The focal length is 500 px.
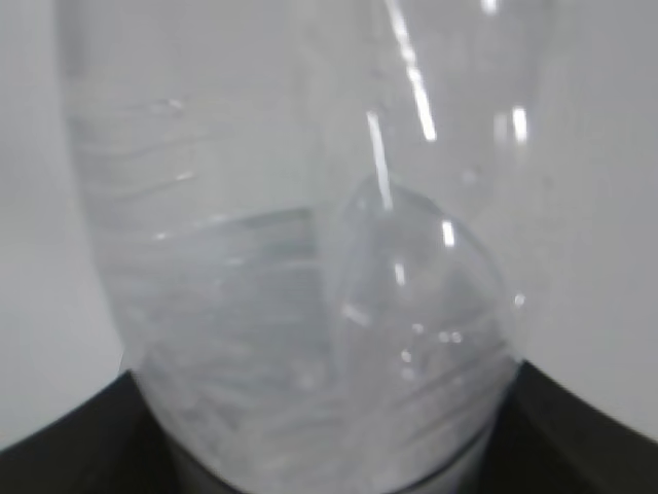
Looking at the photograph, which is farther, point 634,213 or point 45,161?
point 45,161

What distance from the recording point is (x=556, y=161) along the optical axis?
13.65 inches

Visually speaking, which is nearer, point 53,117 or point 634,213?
point 634,213

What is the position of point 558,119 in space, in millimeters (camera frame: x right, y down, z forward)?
(155, -74, 346)

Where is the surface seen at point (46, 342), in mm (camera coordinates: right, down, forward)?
(-221, 88, 396)

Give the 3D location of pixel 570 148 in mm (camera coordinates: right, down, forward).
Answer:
(161, -54, 343)

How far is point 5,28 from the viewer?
37.2cm

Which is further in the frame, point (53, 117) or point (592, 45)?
point (53, 117)

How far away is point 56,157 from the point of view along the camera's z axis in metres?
0.417

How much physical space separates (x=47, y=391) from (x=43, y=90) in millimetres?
238

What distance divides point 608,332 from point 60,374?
40.8 cm

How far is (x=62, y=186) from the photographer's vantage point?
1.380 ft

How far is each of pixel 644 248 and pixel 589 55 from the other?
0.132 m

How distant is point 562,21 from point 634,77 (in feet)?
0.196

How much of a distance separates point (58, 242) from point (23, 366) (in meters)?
0.099

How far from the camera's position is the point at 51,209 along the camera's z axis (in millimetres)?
408

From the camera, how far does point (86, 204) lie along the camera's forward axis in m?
0.432

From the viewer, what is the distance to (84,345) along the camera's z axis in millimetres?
439

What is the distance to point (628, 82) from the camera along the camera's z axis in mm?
334

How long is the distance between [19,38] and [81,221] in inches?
5.89

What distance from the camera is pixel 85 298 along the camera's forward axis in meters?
0.443
